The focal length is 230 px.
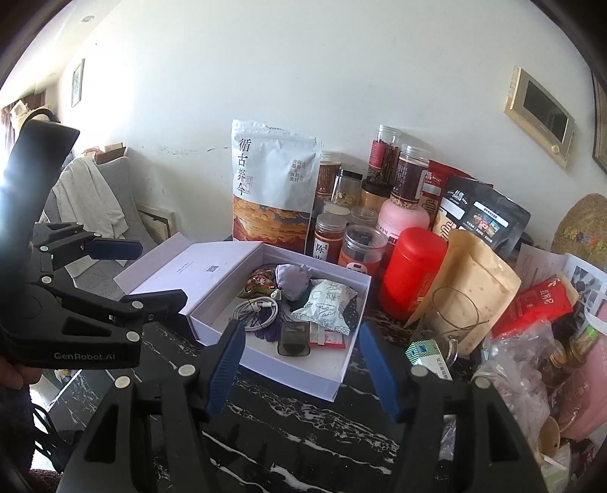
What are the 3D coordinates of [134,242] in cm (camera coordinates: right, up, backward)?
(-15.3, 1.8, -17.3)

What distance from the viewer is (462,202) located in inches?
13.77

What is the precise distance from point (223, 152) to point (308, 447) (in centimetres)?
75.9

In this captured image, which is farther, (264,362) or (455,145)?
(455,145)

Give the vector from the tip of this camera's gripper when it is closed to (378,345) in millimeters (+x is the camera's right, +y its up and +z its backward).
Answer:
(33, -1, 33)

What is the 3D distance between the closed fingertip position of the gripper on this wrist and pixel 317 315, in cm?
22.0

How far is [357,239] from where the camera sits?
1.347 ft

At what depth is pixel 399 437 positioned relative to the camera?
227 mm

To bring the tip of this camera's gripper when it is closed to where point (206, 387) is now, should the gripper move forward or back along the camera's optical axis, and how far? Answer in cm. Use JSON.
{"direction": "back", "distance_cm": 6.2}

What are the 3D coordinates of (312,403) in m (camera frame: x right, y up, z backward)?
(0.014, -0.188, -0.270)

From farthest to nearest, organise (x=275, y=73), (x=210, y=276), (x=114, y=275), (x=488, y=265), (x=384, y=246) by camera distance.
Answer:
(x=114, y=275) > (x=275, y=73) > (x=384, y=246) > (x=210, y=276) > (x=488, y=265)

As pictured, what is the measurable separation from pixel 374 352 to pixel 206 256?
428 mm

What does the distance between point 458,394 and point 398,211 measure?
1.306 feet

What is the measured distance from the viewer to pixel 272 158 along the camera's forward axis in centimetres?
39.4

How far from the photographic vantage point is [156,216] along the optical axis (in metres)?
0.913

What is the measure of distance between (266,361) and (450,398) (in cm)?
24.5

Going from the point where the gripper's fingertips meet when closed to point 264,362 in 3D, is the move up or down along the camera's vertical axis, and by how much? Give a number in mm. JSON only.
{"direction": "down", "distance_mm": 90}

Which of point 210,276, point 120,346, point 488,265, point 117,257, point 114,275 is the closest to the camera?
point 120,346

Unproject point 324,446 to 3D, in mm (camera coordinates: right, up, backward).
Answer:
(28, -226, -220)

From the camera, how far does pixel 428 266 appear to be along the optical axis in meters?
0.327

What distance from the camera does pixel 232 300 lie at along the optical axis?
15.85 inches

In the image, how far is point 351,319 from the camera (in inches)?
13.84

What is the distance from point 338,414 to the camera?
10.15 inches

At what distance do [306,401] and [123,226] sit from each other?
0.940 meters

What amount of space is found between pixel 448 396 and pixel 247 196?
0.451m

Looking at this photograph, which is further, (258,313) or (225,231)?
(225,231)

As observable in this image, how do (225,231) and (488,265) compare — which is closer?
(488,265)
